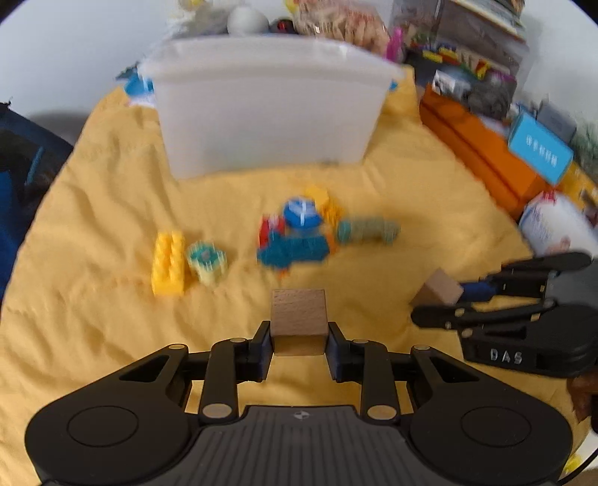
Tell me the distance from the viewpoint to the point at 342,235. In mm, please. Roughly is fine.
~240 mm
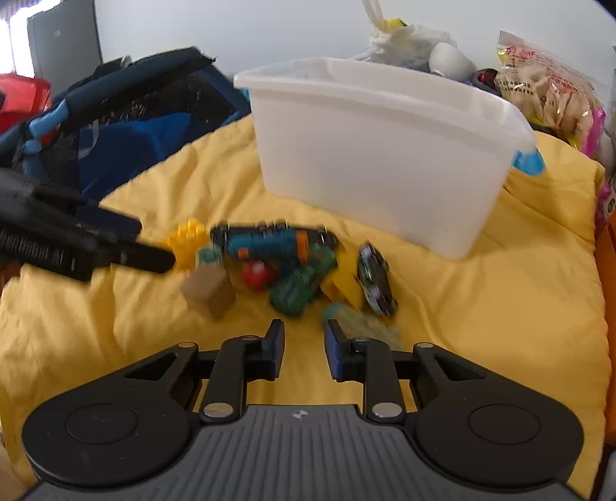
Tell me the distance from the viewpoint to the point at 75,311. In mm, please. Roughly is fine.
~187 mm
